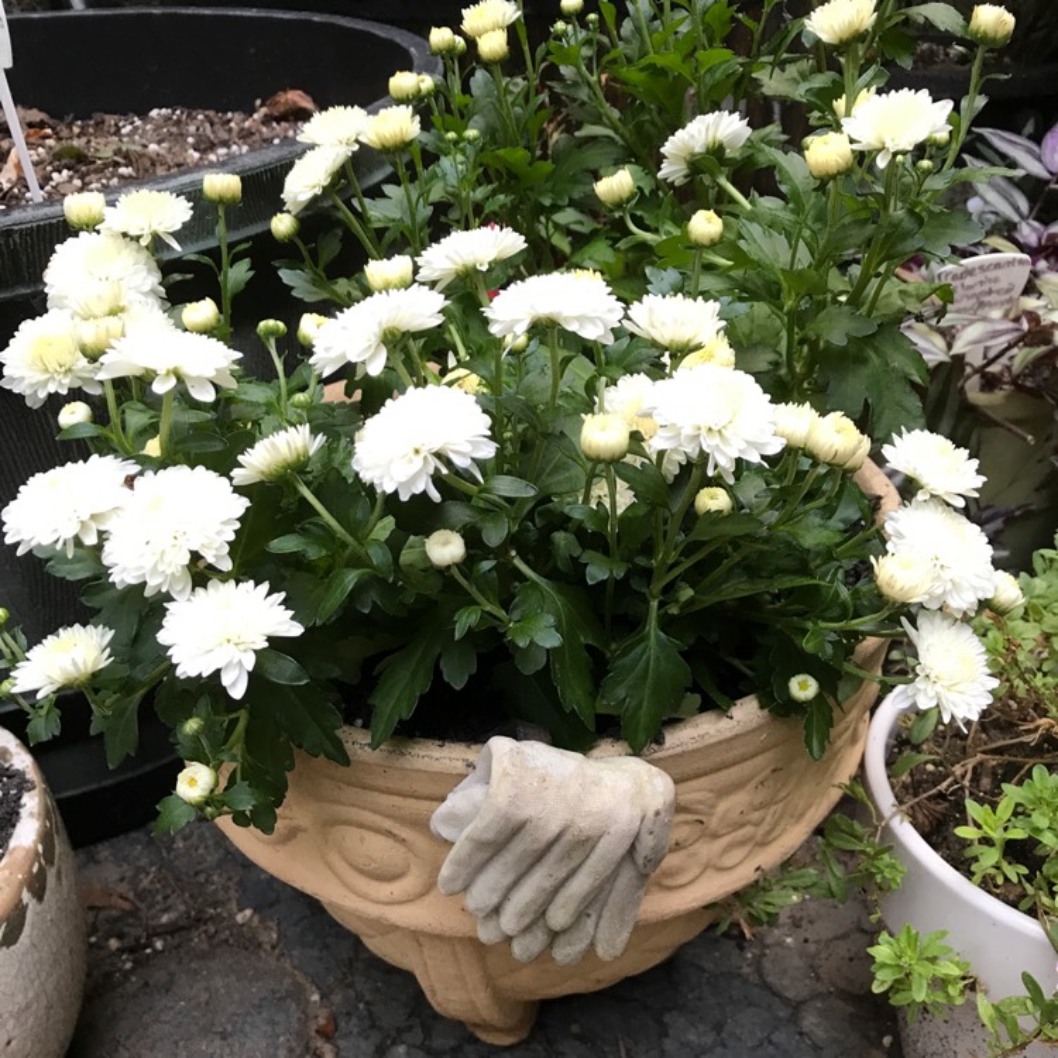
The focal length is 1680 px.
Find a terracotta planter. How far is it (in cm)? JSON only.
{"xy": [440, 940], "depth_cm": 93.6}
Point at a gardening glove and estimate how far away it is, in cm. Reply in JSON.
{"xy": [555, 847], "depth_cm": 78.9}
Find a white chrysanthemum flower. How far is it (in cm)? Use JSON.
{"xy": [172, 529], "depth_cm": 76.0}
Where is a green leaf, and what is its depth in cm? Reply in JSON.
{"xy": [645, 683], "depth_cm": 83.2}
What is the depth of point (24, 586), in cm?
114.6
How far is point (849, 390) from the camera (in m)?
0.94
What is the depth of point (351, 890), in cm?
91.4
